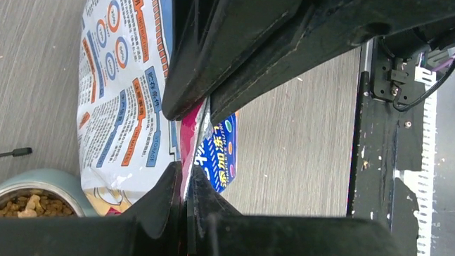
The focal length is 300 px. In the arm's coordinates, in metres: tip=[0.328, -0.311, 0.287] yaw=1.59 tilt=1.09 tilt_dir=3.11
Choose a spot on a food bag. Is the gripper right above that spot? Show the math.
Food bag: at (129, 138)
Going straight down, the gripper lands at: (165, 186)
Error right in the picture ≈ -0.034 m
Error up in the picture ≈ 0.030 m
Picture right, in the arm's axes = (cos(yaw), sin(yaw)) = (cos(1.59), sin(1.59)) = (-0.019, 1.000)
Picture up, in the arm's axes = (-sin(yaw), cos(yaw)) = (-1.000, -0.019)
Move = error right × picture right + error up × picture up = -0.034 × (-0.019, 1.000) + 0.030 × (-1.000, -0.019) = (-0.029, -0.035) m
New position = tip + move = (0.328, -0.311) + (-0.029, -0.035) = (0.299, -0.346) m
Distance to move = √((-0.029)² + (-0.035)²) = 0.045 m
Lined up (within 0.02 m)? 0.045 ≥ 0.02, so no
